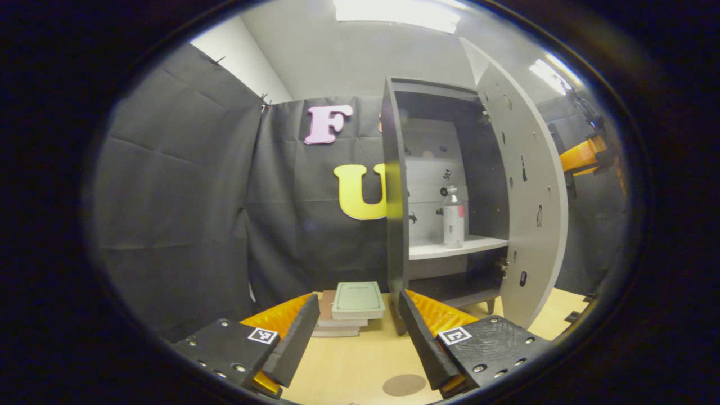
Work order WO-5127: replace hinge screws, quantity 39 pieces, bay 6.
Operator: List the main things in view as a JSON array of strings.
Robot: ["cabinet", "open cabinet door", "bottle", "stack of books or book-like boxes", "pink letter F", "yellow letter U", "dark cloth backdrop", "table", "gripper fingers", "ceiling light"]
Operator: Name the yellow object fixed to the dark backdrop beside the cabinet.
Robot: It is a decorative letter U.
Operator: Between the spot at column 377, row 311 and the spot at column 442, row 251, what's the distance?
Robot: Looks like 310 mm.
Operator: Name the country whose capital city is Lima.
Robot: Peru
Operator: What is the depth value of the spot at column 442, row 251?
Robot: 453 mm.
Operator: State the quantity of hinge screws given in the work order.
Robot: 39 pieces
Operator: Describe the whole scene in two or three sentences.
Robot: A two-fingered gripper reaches over a light wooden table towards an open cabinet with a bottle on its shelf. A small stack of books or book-like boxes sits beside the cabinet. Dark cloth hangs behind, with large colourful letters on it.
